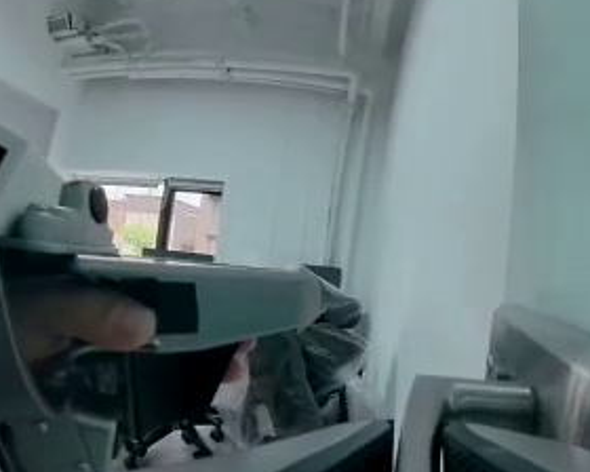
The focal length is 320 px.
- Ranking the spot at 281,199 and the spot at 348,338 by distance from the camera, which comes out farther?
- The spot at 281,199.
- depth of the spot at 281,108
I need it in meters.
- Approx. 3.5 metres.
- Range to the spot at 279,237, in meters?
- Approx. 3.4 metres.
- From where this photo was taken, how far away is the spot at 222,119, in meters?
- Approx. 3.6 metres.
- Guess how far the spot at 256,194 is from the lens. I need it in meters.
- Approx. 3.5 metres.
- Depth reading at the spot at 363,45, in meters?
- Approx. 3.3 metres.
